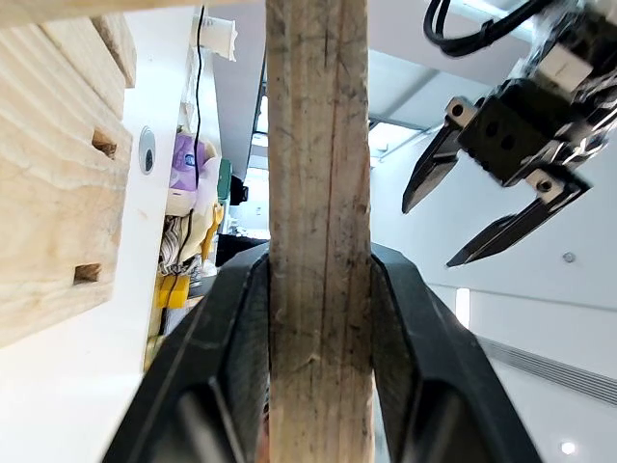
The actual distance between the spot at column 582, row 19 and the spot at column 288, row 419 is close to 20.2 centimeters.
In this image, the depth of the spot at column 288, row 419 is roughly 8.5 centimeters.
Between the spot at column 582, row 19 and the spot at column 273, row 76, the one closer to the camera is the spot at column 273, row 76.
The Euclidean distance from the spot at column 290, row 307 to the spot at column 276, row 449 measures 4.4 centimeters.
A straight line from the spot at column 298, row 232 to the spot at column 375, row 313 would be 3.0 centimeters long.
